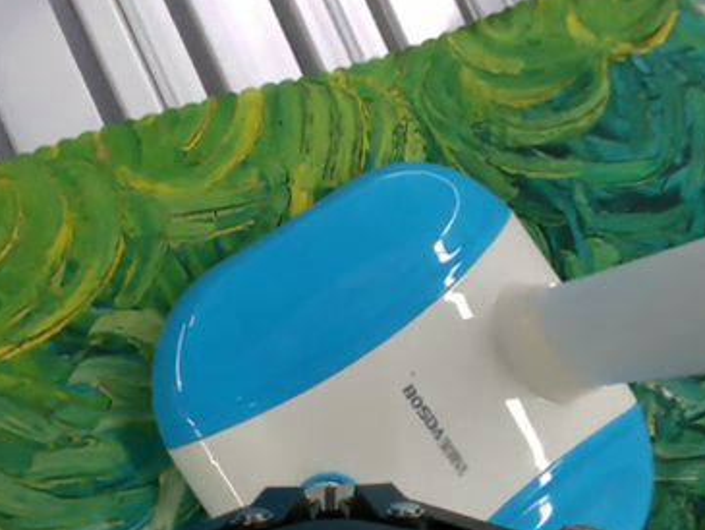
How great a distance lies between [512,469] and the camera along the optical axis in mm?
301

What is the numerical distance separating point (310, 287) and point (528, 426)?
0.298 feet

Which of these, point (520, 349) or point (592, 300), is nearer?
point (592, 300)

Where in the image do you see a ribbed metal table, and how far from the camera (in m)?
(0, 33), 0.304 m

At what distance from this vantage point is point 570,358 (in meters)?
0.285

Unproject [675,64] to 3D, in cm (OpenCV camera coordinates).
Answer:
(14.7, -9.1, 40.5)

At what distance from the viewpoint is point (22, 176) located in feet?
0.967

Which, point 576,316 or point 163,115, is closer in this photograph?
point 576,316

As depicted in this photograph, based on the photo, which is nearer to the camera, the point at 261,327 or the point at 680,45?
the point at 261,327

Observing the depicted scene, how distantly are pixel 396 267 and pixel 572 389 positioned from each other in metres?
0.073

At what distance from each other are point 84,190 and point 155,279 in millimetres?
39

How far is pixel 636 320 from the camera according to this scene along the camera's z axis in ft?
0.826

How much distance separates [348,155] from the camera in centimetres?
33.9

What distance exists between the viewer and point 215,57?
1.081ft

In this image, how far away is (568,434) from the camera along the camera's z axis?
0.313 m

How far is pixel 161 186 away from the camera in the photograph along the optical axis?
311 mm

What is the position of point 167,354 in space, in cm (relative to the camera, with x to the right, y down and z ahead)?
(-6.0, 2.9, 28.0)

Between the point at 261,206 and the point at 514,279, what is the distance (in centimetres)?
9.7
